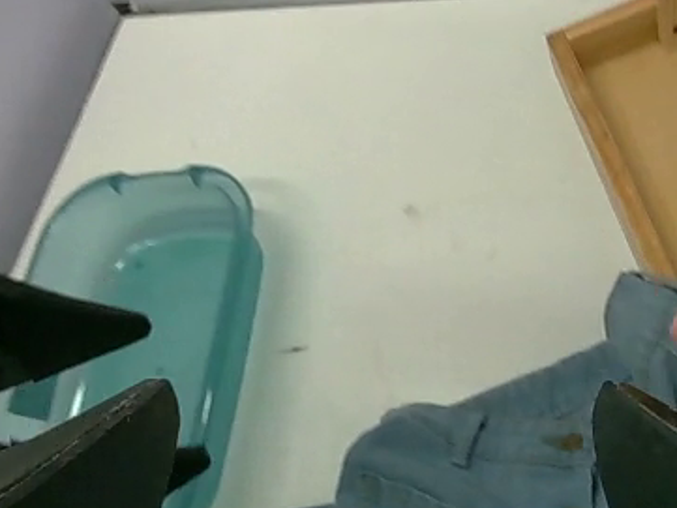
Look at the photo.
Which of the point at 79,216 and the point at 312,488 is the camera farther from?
point at 79,216
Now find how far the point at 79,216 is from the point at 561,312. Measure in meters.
0.494
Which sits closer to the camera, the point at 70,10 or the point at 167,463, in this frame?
point at 167,463
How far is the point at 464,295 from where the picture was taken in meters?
0.645
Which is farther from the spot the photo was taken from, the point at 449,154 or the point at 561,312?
point at 449,154
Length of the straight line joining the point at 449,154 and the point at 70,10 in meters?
0.593
